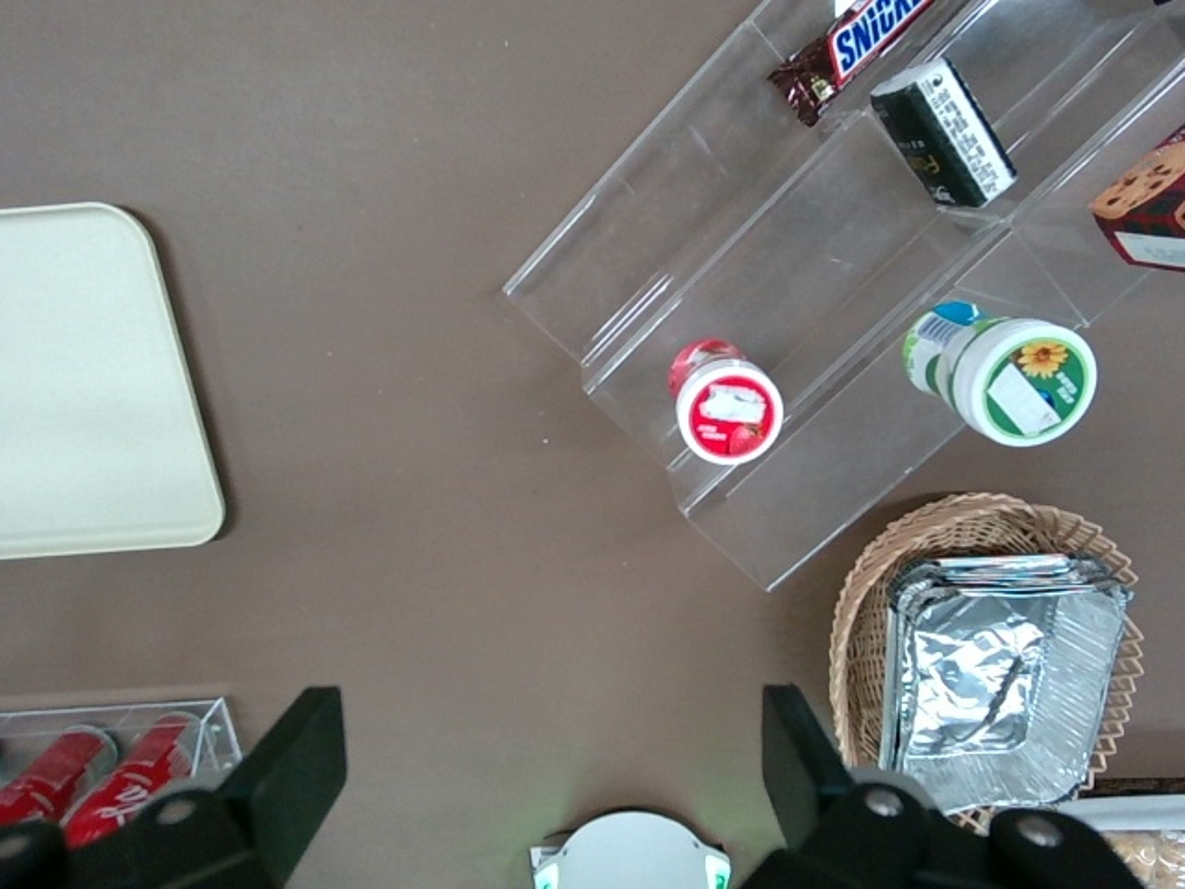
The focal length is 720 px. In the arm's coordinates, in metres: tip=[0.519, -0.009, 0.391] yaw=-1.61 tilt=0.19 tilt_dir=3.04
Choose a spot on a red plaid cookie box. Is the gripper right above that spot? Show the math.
Red plaid cookie box: pixel (1137, 212)
Going straight down, the gripper lands at: (592, 372)
Offset right in the image ≈ 0.258 m
Offset up in the image ≈ 0.093 m
Image right, in the arm's axes = (cos(yaw), sin(yaw)) = (cos(-1.61), sin(-1.61)) = (-0.039, -0.999)
Image up, in the arm's axes = (-sin(yaw), cos(yaw)) = (0.999, -0.039)
Move = offset right × image right + offset up × image up = 0.258 × (-0.039, -0.999) + 0.093 × (0.999, -0.039) = (0.083, -0.261) m
New position = tip + move = (0.519, -0.009) + (0.083, -0.261) = (0.602, -0.270) m
Distance to move = √(0.083² + (-0.261)²) = 0.274 m
Lined up (within 0.02 m)? 0.274 ≥ 0.02, so no
